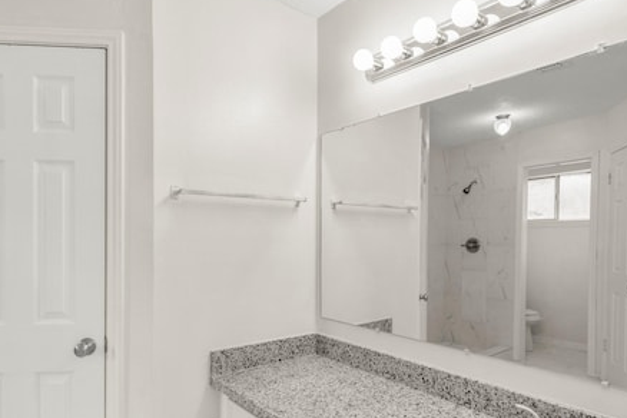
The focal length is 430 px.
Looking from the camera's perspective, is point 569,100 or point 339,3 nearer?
point 569,100

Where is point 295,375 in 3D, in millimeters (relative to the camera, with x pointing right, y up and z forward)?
(-74, -678, 1694)

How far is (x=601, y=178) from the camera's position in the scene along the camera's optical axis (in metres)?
1.22

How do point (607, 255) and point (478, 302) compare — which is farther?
point (478, 302)

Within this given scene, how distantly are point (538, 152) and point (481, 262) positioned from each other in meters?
0.40

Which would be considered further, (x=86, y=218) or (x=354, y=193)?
(x=354, y=193)

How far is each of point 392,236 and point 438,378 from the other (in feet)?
1.84

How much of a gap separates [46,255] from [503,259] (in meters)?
1.61

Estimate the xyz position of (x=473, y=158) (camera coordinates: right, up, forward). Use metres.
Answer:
(0.55, 0.17, 1.52)

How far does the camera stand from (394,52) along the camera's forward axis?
5.42 feet

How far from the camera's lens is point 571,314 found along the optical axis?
4.12ft

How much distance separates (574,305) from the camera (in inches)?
49.5

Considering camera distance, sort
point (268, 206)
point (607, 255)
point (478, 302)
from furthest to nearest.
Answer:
point (268, 206), point (478, 302), point (607, 255)

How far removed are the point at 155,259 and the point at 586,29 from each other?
1.55 metres

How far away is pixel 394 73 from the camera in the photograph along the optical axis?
67.6 inches

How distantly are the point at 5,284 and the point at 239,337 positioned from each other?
2.92ft

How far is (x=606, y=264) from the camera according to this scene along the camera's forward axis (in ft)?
3.93

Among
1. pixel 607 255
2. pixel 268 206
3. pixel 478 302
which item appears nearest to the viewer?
pixel 607 255

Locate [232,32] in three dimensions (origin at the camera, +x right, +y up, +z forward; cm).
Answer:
(-34, 73, 184)

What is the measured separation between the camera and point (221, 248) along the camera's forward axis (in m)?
1.75

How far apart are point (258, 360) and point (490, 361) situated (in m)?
0.94

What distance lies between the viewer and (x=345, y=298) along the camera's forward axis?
75.3 inches

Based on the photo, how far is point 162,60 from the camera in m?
1.65
